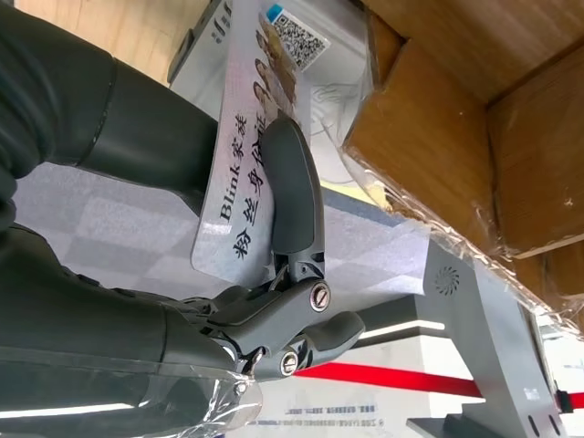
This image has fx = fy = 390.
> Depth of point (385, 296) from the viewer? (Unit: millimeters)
3335 mm.
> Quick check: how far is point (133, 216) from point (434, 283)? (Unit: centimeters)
Straight line: 148.7 cm.
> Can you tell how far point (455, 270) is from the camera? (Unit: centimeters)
Maybe 123.3 cm.
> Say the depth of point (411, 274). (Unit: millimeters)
Around 2833 mm.
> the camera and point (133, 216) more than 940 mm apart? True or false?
True
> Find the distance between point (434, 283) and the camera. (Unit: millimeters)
Looks like 1289 mm.
